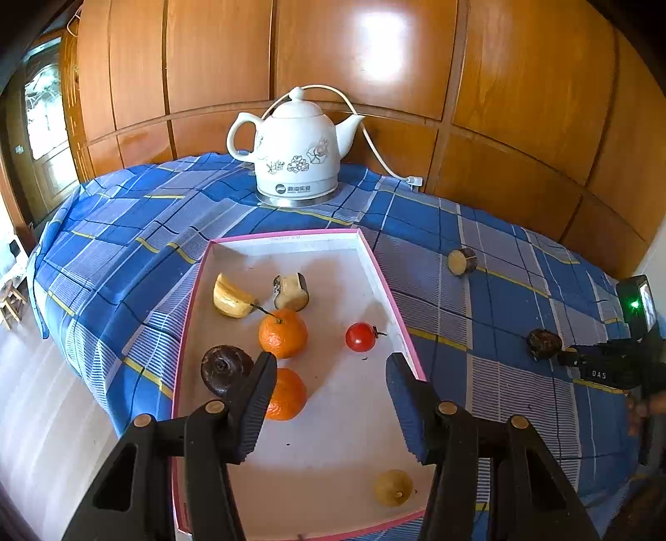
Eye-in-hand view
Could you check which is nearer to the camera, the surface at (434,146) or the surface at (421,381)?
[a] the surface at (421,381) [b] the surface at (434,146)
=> [a] the surface at (421,381)
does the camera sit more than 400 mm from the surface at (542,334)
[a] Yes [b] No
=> [b] No
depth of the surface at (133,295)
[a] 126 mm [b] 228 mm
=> [b] 228 mm
